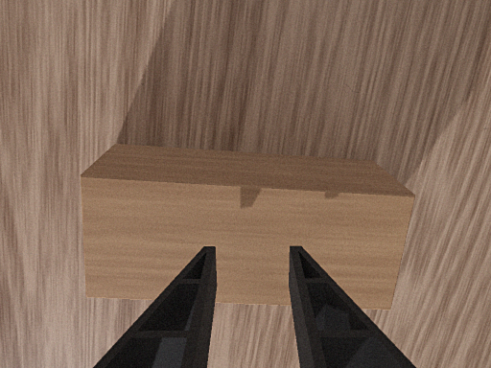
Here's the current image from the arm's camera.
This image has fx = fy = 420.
Straight-line range from the fingertips to the block: 0.8 inches.
The three-part move needed to put the fingertips on pixel (47, 175) is 4.2 inches left, 0.6 inches up and 2.6 inches forward.
The left/right gap between the gripper fingers and pixel (151, 265) measures 1.6 inches left.
The planar move that aligns the end effector with pixel (147, 306) is 2.4 inches left and 2.6 inches down.
Depth-wise, along the approach, pixel (151, 265) lies in front of the fingers by 0.5 inches.
